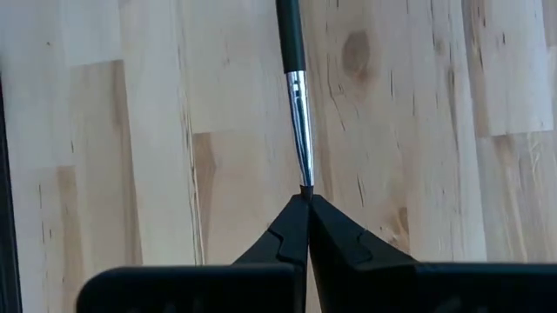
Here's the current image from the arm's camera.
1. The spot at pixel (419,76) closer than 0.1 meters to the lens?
no
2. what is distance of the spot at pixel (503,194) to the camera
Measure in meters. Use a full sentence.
The distance from the camera to the spot at pixel (503,194) is 0.168 meters.
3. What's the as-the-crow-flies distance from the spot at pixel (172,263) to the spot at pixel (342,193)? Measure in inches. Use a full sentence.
The real-world distance between the spot at pixel (172,263) and the spot at pixel (342,193) is approximately 4.8 inches.
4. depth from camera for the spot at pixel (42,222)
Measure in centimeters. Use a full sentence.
Seen from the camera, the spot at pixel (42,222) lies at a depth of 20.0 centimeters.
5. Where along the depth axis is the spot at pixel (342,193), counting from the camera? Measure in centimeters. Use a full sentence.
The camera is separated from the spot at pixel (342,193) by 17.8 centimeters.
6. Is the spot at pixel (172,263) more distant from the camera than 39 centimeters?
no
